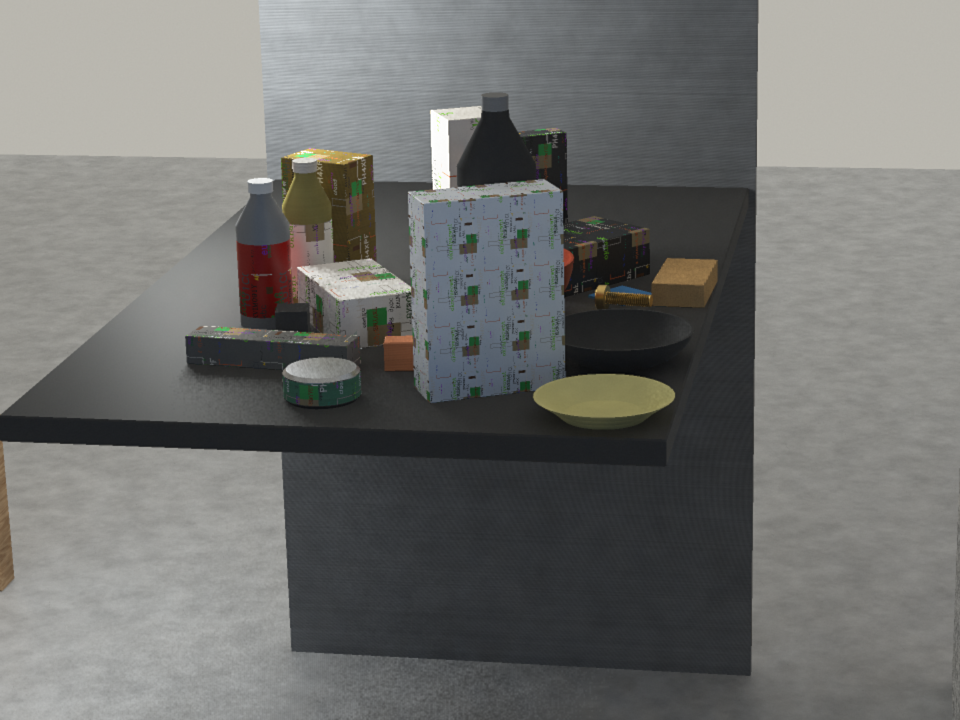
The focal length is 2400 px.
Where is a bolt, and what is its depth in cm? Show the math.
Location: (620, 298)
Edges: (595, 297), (652, 297)
Apparent size = 652 - 595 = 57 px
True size ≈ 6.9 cm
Depth = focal length * true size / apparent size = 2400 * 6.9 / 57 = 290.5 cm
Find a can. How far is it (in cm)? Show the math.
Location: (321, 383)
Edges: (283, 383), (360, 383)
Apparent size = 360 - 283 = 77 px
True size ≈ 8.3 cm
Depth = focal length * true size / apparent size = 2400 * 8.3 / 77 = 258.7 cm
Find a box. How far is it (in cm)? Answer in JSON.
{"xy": [356, 300], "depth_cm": 278.8}
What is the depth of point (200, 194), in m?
7.108
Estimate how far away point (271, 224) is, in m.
2.858
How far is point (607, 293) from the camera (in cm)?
293.1
